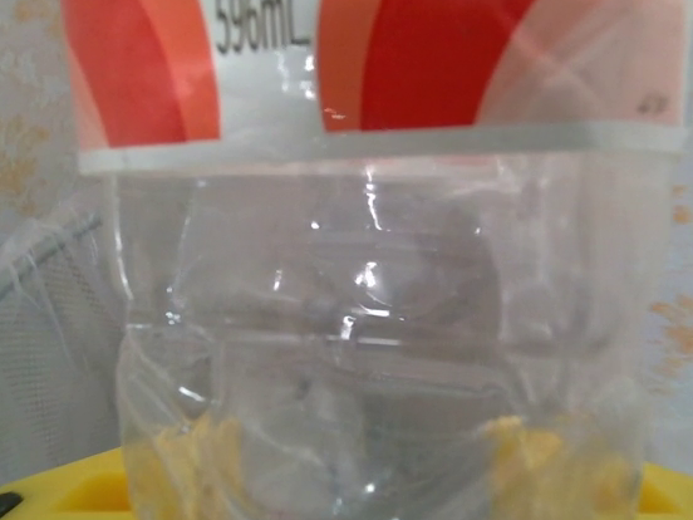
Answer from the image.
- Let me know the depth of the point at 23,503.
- 0.062 meters
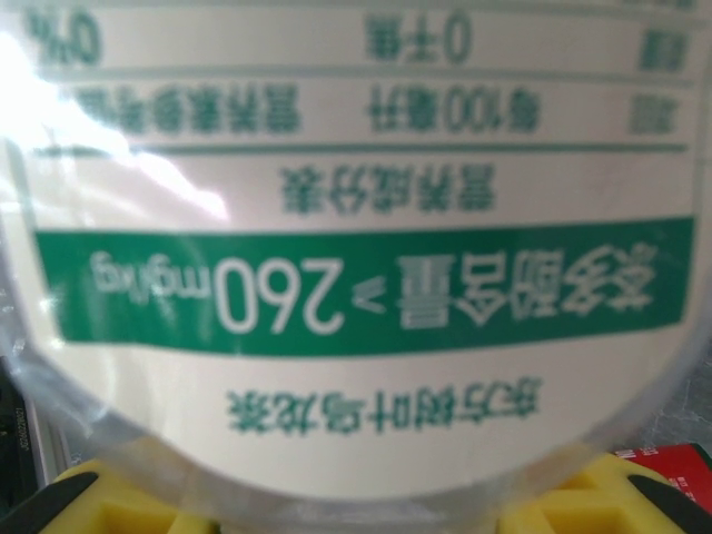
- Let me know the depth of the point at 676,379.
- 0.191 meters
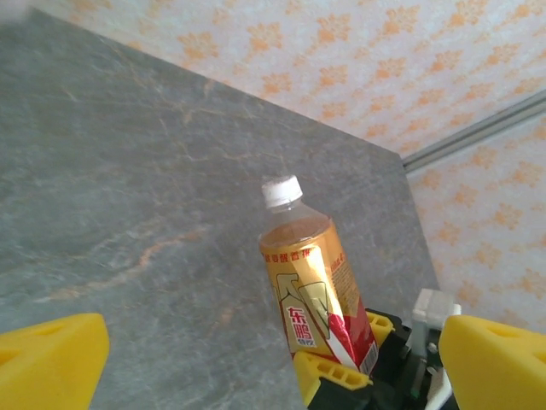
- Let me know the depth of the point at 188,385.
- 0.331 meters
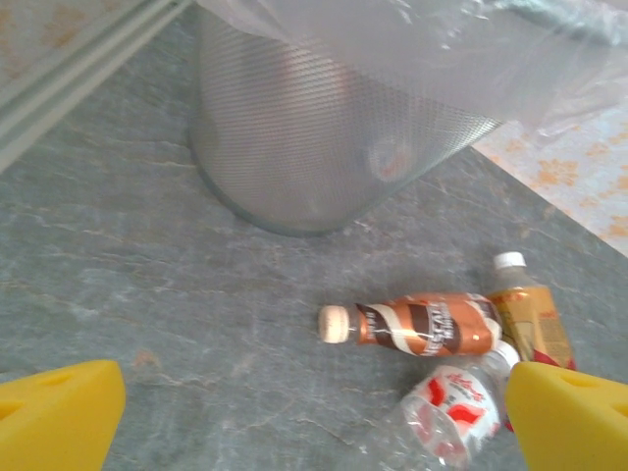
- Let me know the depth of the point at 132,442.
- 0.270 meters
